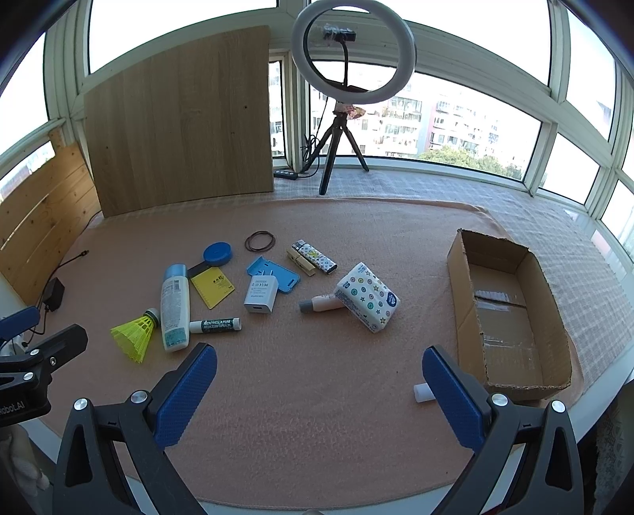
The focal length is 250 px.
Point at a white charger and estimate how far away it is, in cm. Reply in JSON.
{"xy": [260, 295], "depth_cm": 30.8}
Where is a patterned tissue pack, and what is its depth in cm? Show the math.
Position in the image: (367, 295)
Opposite edges: (346, 275), (389, 319)
Apparent size = √((389 − 346)² + (319 − 275)²) = 62 px
Real size ≈ 7.6 cm
Distance = focal length × real size ÷ apparent size = 250 × 7.6 ÷ 62 = 30.6 cm
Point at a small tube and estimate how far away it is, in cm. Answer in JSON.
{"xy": [321, 304], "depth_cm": 31.1}
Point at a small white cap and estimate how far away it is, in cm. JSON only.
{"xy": [423, 392], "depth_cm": 23.3}
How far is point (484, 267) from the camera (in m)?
0.370
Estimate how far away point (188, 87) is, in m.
0.366
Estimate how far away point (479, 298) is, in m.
0.324
